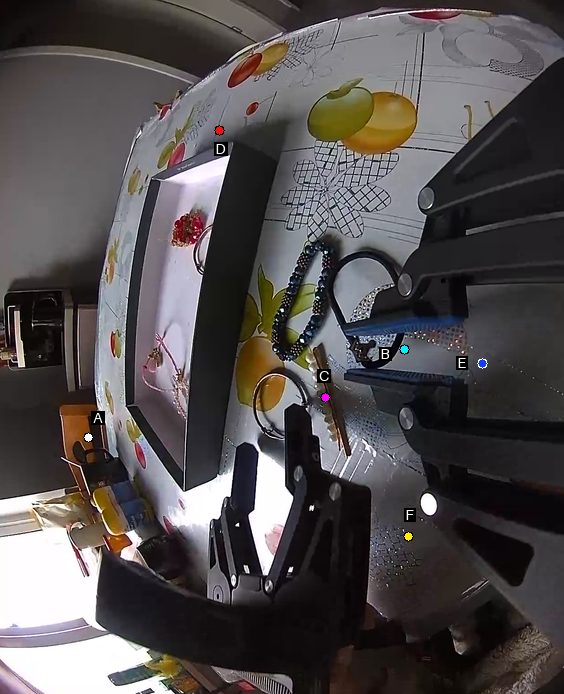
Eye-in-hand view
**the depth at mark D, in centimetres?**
22.9 centimeters.

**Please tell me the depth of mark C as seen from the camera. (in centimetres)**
16.2 centimeters.

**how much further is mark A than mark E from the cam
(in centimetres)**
62.7 centimeters.

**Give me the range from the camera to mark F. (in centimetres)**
12.6 centimeters.

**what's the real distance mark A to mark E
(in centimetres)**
101.1 centimeters.

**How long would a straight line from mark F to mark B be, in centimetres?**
11.3 centimeters.

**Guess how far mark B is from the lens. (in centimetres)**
13.1 centimeters.

